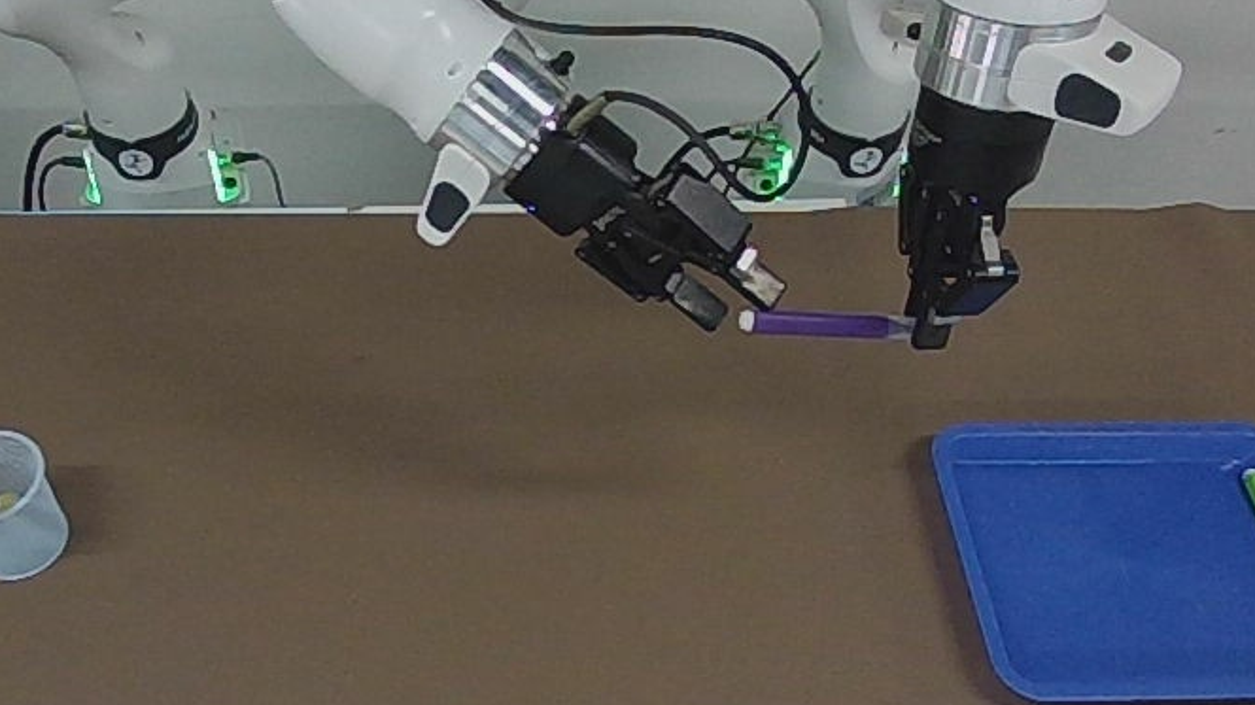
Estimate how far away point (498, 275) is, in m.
1.20
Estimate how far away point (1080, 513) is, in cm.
102.7
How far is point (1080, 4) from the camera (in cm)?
57.5
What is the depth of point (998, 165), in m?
0.64
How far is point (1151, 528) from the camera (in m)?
1.03
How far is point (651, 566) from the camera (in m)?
1.00
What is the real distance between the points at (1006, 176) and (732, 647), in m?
0.46
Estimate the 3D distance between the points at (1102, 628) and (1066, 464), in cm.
16.1
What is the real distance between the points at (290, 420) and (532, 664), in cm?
32.9
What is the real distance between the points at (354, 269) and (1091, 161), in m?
1.51
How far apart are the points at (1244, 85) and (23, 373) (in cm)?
195.4
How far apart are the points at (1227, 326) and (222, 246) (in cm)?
102.8
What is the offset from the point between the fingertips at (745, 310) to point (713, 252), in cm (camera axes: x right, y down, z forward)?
-3.2, -2.7, -6.6
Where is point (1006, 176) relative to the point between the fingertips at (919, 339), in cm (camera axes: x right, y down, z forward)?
0.6, -8.0, -11.9
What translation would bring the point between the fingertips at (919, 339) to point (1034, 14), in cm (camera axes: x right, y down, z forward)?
-0.8, -14.6, -18.6
